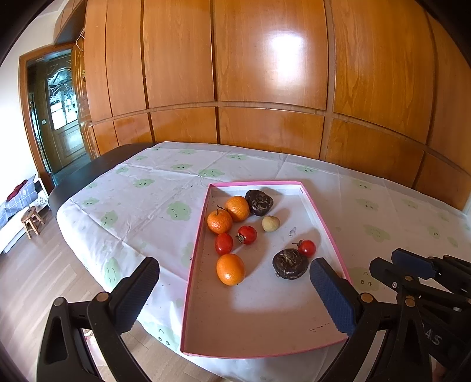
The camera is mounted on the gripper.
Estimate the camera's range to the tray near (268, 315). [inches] 6.9 inches.
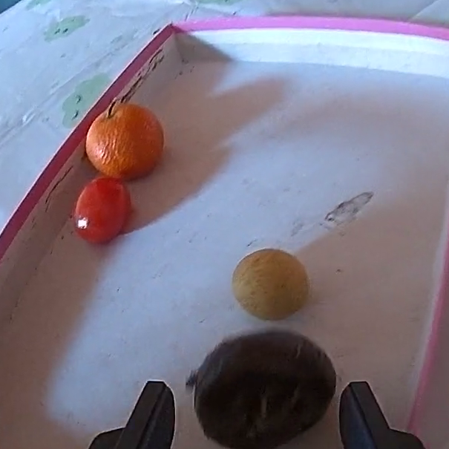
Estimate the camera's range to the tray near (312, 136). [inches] 8.7 inches.
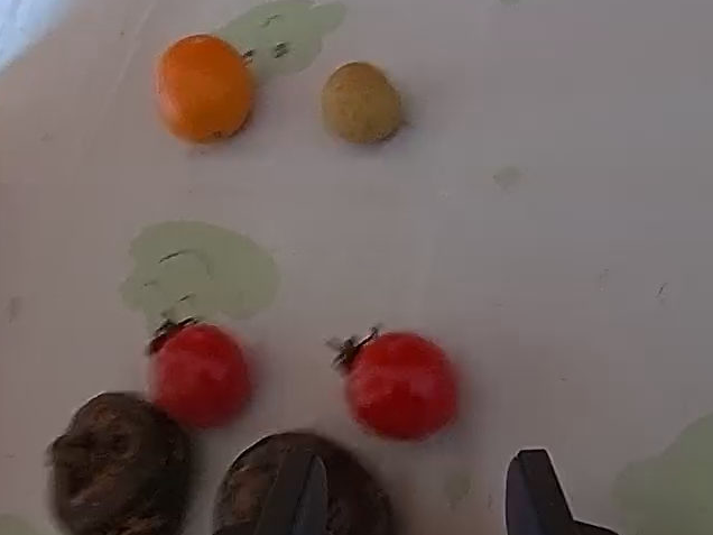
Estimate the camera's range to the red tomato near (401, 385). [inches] 6.0 inches.
